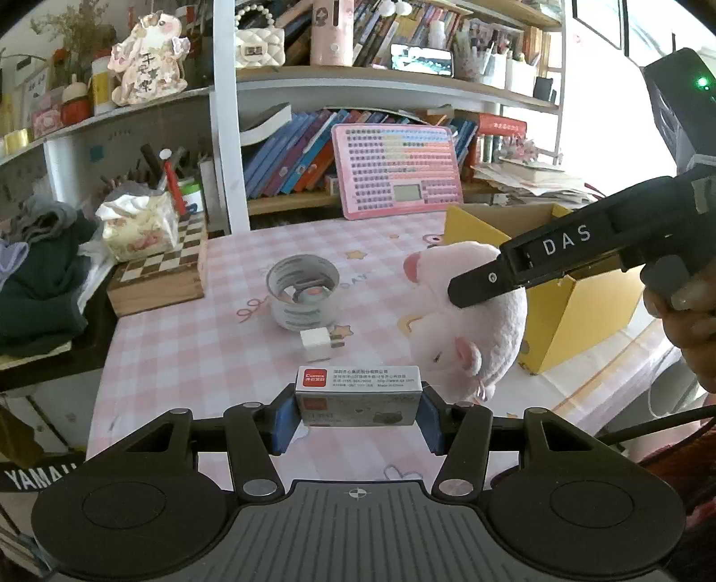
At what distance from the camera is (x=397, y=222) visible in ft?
2.267

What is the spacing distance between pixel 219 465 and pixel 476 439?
23.8 cm

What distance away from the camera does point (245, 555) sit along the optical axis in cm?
4.1

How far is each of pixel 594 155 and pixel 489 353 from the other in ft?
5.170

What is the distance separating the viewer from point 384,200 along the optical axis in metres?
0.711

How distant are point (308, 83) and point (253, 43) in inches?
7.86

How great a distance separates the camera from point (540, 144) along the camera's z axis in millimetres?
1026

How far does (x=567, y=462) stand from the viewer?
0.061 m

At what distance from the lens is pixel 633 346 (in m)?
0.358

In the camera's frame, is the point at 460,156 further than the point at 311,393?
Yes

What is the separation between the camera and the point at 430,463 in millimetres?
248

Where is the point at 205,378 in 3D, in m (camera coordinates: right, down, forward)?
(-0.161, 0.072, 0.319)

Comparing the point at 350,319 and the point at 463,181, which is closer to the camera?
the point at 350,319

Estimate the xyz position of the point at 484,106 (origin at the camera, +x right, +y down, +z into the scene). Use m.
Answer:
(0.440, -0.716, 0.971)

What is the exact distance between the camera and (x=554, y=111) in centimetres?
78.0

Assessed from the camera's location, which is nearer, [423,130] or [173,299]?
[173,299]

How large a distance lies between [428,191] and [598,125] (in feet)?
3.648

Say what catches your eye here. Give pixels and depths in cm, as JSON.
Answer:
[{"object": "yellow cardboard box", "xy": [577, 309], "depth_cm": 28.5}, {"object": "white charger cube", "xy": [317, 344], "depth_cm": 33.4}, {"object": "pig", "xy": [470, 314], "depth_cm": 18.1}, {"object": "small grey Comix box", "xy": [358, 396], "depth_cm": 12.5}]
